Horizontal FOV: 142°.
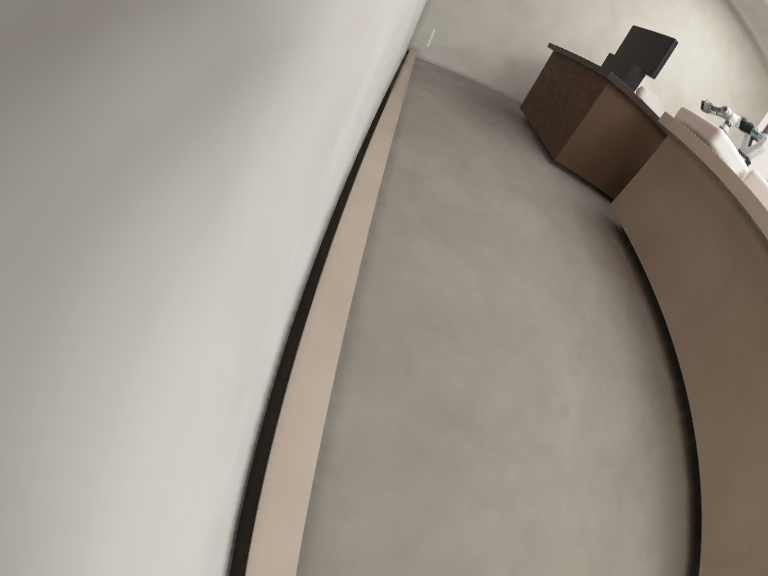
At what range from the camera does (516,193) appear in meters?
1.275

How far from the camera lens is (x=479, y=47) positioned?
232.1 centimetres

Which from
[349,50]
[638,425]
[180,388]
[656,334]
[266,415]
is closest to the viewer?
[180,388]

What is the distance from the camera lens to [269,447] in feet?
1.516

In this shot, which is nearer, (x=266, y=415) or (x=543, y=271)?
(x=266, y=415)

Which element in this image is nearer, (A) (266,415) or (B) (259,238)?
(B) (259,238)

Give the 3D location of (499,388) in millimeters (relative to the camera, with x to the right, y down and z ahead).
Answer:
(273, 237, 672)

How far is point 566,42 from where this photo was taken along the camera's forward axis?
202.9 cm

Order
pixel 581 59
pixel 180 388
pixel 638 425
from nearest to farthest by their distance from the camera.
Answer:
pixel 180 388 < pixel 638 425 < pixel 581 59

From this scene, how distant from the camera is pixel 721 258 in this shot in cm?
76.5

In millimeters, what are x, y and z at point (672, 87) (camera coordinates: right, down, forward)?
(3327, -2312, 1900)

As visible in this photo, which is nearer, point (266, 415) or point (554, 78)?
point (266, 415)

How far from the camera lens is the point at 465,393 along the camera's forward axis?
639mm

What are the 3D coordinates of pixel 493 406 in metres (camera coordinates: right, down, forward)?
(0.249, 0.269, 0.640)

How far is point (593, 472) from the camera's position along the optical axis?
23.58 inches

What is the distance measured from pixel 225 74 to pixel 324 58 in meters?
0.131

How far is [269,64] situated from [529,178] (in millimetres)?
1649

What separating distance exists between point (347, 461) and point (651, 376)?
1.234 meters

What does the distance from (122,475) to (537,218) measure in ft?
4.650

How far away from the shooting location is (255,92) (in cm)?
10.1

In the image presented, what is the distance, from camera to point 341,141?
450 millimetres

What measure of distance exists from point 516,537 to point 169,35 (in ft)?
2.612

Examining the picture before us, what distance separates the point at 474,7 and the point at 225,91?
3340 millimetres
